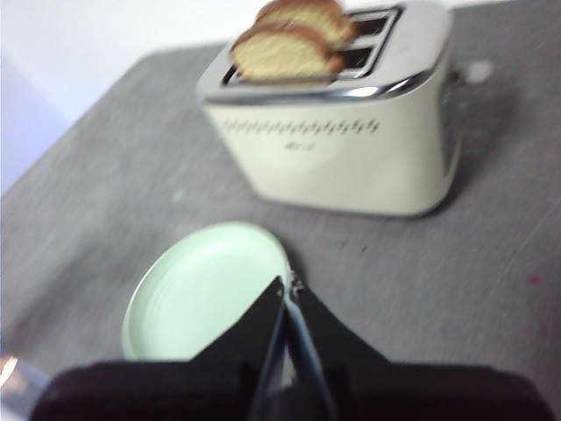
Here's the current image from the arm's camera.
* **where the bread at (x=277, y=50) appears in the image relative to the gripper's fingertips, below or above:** above
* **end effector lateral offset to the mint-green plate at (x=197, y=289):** left: 4 in
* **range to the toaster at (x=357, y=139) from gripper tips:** 10 in
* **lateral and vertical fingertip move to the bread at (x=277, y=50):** left: 0 in, up: 3 in
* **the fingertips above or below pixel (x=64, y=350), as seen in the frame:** above
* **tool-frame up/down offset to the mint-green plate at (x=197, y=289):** down: 7 in
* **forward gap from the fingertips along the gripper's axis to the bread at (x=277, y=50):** 10 in
